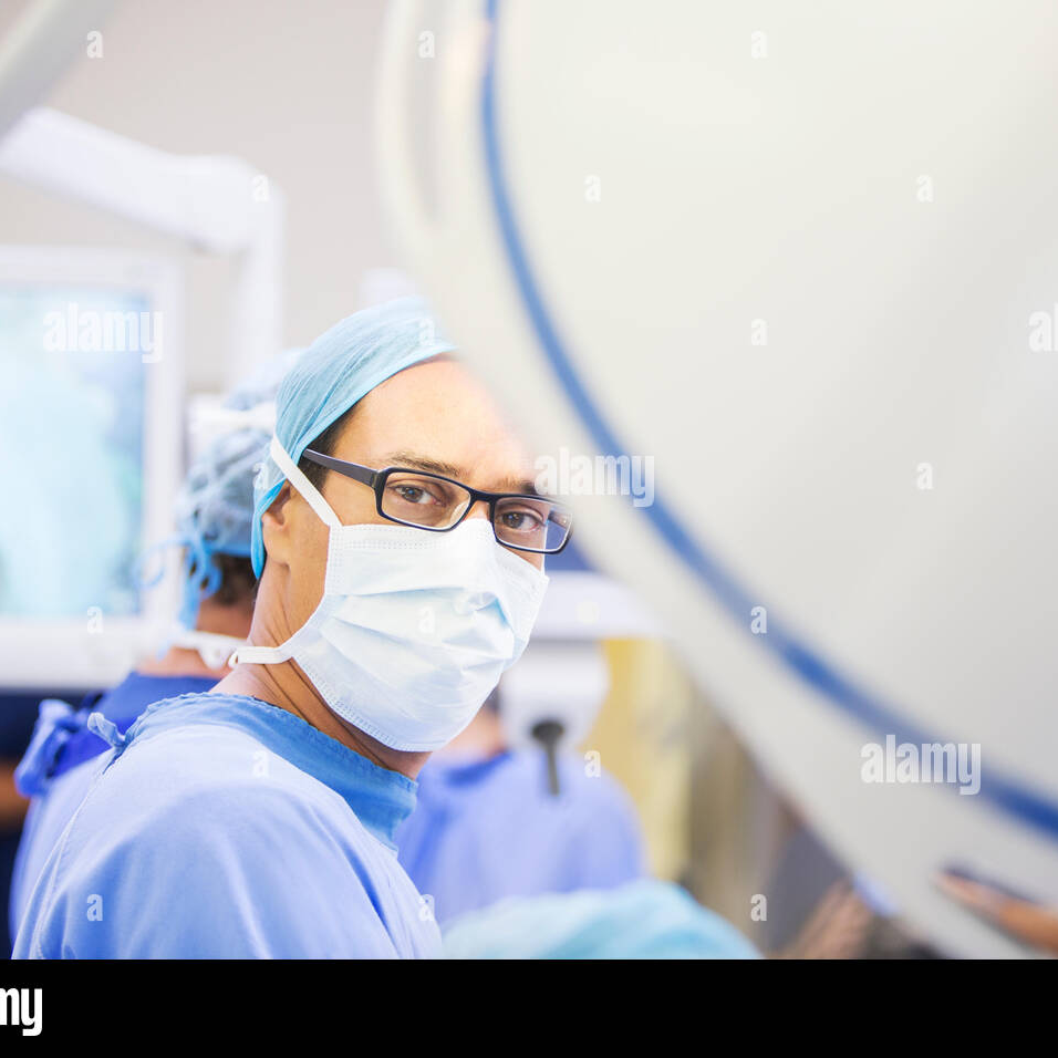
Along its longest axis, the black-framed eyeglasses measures 139 mm.
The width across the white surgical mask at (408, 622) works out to 144 mm.
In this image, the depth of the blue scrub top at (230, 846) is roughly 708 mm.
